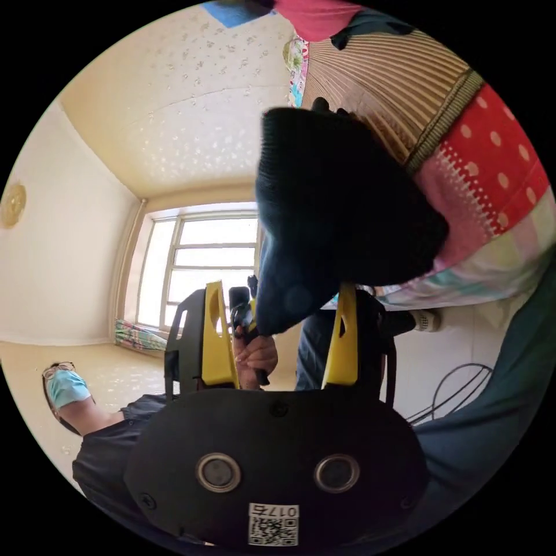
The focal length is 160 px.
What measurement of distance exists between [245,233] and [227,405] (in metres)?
2.835

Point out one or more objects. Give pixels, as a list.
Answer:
- garment (342, 214)

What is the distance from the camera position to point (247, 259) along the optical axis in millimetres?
2631

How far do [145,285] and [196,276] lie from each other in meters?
1.091

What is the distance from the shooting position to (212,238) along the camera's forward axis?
103.34 inches

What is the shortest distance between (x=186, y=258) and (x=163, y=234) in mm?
800

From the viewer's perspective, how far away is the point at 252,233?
2682 mm

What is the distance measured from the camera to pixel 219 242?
2.621 meters

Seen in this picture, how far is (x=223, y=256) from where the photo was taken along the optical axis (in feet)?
8.541

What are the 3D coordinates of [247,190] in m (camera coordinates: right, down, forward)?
(-0.523, -1.540, 2.417)

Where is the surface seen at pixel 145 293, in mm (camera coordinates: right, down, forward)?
(-2458, 189, 2395)

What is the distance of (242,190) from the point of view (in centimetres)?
241.2

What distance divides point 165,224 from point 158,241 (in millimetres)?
374

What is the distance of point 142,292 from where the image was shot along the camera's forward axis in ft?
7.844

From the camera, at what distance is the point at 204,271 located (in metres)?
2.548
